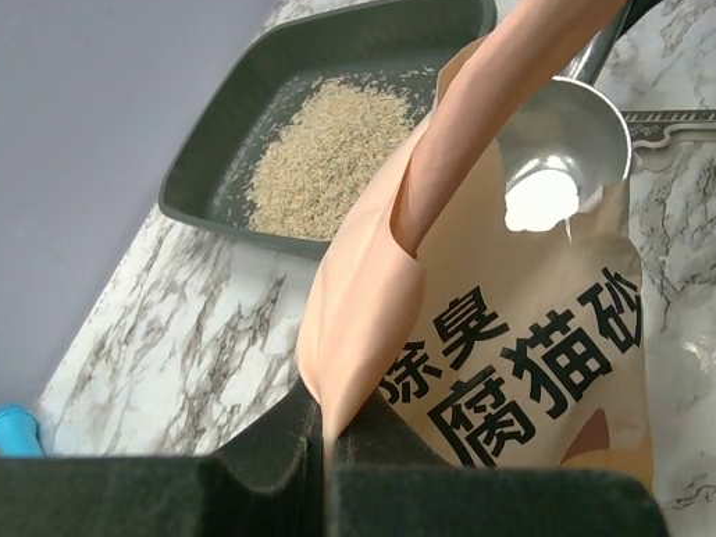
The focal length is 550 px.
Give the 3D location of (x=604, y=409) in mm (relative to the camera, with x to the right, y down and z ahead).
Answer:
(74, 42, 160)

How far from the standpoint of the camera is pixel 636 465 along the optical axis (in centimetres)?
16.2

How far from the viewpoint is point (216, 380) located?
1.604 ft

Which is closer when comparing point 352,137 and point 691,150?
point 691,150

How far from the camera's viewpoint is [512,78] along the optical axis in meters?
0.092

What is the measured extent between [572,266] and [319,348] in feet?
0.328

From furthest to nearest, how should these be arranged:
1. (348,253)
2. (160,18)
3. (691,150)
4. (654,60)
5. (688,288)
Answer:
(160,18) > (654,60) > (691,150) > (688,288) > (348,253)

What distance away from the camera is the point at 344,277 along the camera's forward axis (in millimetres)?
108

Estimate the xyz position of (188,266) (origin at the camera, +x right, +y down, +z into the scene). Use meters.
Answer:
(-0.191, -0.002, 0.614)

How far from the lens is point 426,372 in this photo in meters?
0.139

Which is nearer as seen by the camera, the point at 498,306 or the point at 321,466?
the point at 321,466

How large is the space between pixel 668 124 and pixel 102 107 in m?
0.635

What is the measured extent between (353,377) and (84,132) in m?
0.705

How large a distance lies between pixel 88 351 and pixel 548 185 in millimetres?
611

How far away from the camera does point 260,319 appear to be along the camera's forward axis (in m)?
0.494

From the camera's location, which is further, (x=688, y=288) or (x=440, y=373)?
(x=688, y=288)

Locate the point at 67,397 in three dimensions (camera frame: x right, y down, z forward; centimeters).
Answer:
(-34.2, 15.1, 63.1)

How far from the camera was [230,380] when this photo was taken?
18.79 inches

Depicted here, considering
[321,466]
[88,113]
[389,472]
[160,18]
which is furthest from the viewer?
[160,18]

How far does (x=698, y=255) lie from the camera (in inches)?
11.83

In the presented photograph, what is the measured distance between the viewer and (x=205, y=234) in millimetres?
627

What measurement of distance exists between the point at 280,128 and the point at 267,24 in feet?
0.910

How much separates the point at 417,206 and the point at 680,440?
24.0 cm
